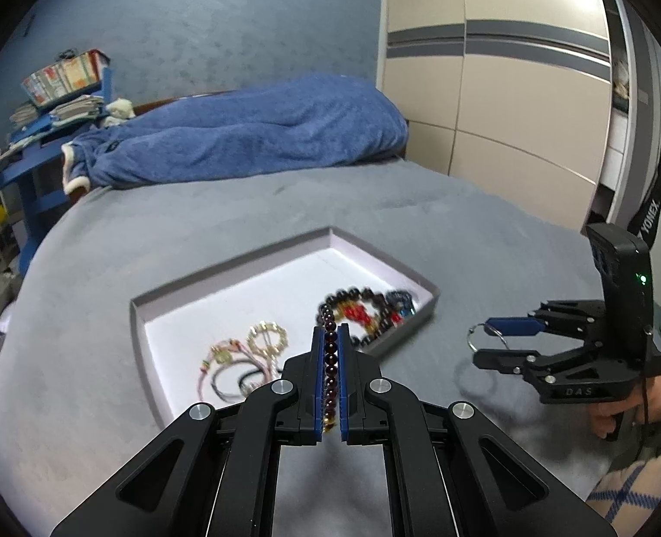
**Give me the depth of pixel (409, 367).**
23.1 centimetres, roughly.

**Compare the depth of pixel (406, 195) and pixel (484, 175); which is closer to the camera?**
Pixel (406, 195) is nearer.

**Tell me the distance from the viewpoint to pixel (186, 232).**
It's roughly 44.8 centimetres from the lens.

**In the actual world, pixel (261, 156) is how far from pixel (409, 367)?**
Just about 87.8 centimetres.

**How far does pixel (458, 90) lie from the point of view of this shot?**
Approximately 118.9 centimetres.

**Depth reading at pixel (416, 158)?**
169.8 centimetres.

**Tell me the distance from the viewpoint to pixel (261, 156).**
87.9 centimetres or so.

